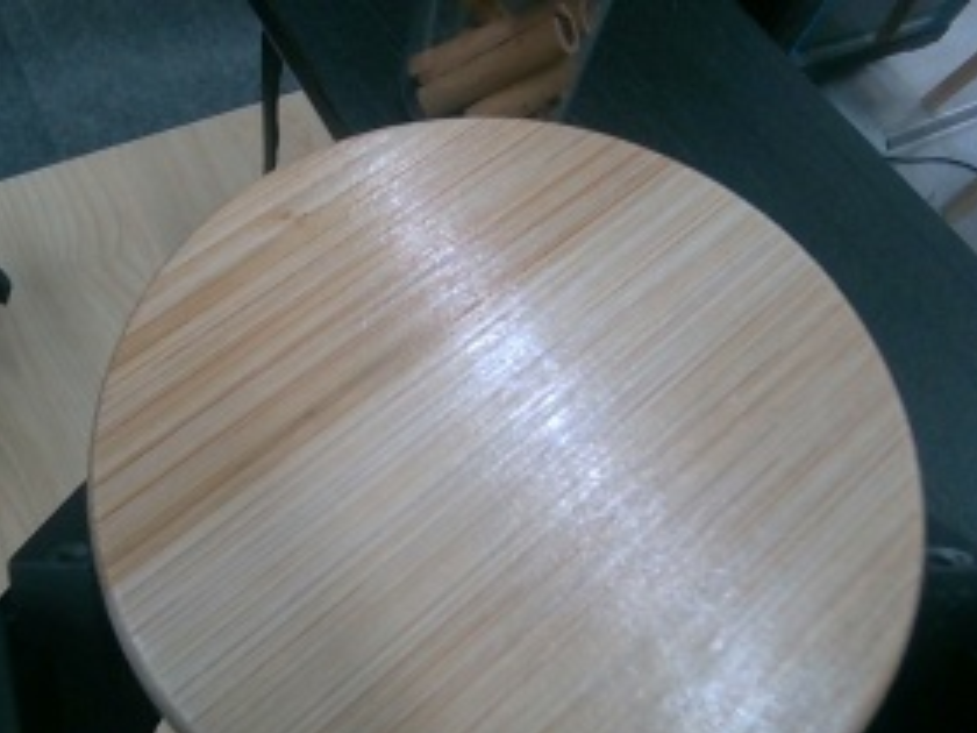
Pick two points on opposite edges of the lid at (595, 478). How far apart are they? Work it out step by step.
Actual size ~ 7.6 cm
Endpoints: (92, 478), (919, 478)
Apparent size = 919 - 92 = 827 px
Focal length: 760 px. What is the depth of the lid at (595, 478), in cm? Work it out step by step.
Distance = focal length * actual size / apparent size = 760 * 7.6 / 827 = 7.0 cm
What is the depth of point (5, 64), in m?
1.42
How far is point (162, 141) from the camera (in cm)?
55.9
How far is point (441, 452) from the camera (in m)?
0.07
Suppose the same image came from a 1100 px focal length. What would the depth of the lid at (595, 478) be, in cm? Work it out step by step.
Distance = focal length * actual size / apparent size = 1100 * 7.6 / 827 = 10.1 cm
